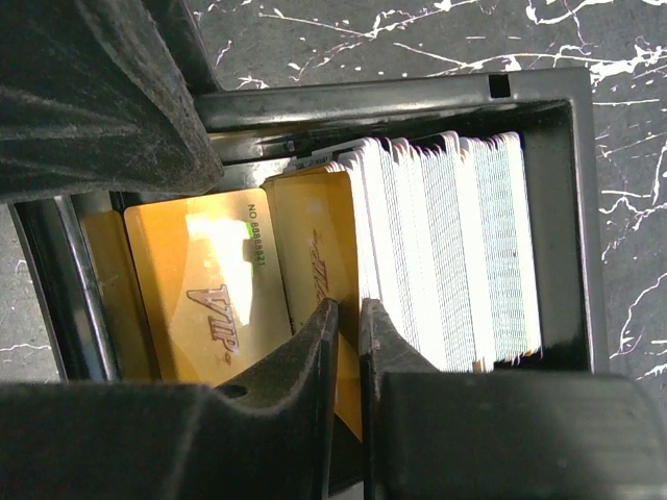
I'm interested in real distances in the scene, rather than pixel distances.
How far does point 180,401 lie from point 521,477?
0.02 metres

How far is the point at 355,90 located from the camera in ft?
0.40

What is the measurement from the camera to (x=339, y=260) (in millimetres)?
145

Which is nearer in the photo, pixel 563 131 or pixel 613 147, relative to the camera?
pixel 563 131

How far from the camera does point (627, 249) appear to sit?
0.799 ft

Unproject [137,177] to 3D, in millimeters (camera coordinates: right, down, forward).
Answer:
(-45, -17, 108)

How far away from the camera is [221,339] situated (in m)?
0.18

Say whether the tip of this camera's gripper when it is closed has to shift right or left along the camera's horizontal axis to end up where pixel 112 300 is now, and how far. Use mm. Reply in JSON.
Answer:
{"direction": "left", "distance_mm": 70}

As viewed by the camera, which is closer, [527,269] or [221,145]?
[221,145]

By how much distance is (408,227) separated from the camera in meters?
0.15

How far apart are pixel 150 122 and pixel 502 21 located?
187 mm

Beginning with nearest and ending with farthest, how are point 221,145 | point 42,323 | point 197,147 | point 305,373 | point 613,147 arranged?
point 305,373, point 197,147, point 221,145, point 42,323, point 613,147

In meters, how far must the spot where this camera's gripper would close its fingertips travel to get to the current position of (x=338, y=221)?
0.03

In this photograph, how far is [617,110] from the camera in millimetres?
231

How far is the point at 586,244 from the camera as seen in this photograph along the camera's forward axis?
0.15m

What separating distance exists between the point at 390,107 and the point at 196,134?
53 mm

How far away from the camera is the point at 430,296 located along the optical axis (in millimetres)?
154

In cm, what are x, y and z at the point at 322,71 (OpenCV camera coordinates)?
(-0.4, -7.6, 19.4)

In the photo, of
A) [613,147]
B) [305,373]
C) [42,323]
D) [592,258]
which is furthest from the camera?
[613,147]

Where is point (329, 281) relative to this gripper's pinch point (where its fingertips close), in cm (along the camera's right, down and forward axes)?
(-0.7, -0.8, 0.4)

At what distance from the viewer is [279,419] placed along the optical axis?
0.144 feet

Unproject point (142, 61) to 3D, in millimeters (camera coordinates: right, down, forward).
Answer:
(-29, -28, 71)

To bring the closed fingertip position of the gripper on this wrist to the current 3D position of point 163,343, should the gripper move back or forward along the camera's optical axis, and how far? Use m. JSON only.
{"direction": "forward", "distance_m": 0.028}

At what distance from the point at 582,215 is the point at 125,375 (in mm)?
154

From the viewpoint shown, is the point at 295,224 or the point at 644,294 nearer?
the point at 295,224

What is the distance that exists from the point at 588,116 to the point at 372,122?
77 mm

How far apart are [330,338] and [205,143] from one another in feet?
0.17
